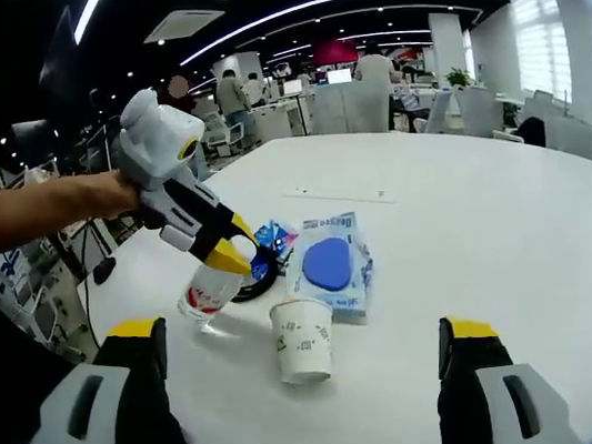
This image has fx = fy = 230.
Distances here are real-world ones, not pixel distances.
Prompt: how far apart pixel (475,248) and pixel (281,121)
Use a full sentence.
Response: A straight line from pixel (475,248) to pixel (281,121) would be 4267 mm long.

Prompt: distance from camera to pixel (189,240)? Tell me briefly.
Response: Looking through the camera, pixel (189,240) is about 202 mm away.

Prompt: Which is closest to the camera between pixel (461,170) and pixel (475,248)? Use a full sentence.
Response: Between pixel (461,170) and pixel (475,248), the one that comes first in depth is pixel (475,248).

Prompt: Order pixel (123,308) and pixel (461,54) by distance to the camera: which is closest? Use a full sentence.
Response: Measured from the camera, the closer of pixel (123,308) and pixel (461,54) is pixel (123,308).

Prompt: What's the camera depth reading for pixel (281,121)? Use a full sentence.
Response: From where the picture was taken, pixel (281,121) is about 4095 mm away.

